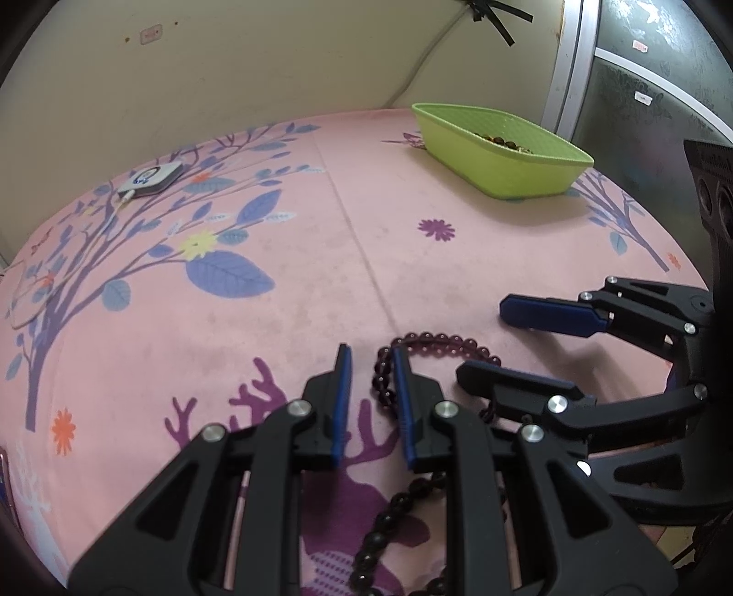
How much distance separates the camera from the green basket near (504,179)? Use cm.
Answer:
20.9
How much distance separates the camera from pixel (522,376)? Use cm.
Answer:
9.3
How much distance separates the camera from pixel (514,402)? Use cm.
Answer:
8.8
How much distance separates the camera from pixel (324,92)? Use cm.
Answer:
35.0
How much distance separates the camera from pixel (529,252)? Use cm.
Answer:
18.5
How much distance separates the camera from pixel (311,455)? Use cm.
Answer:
6.5
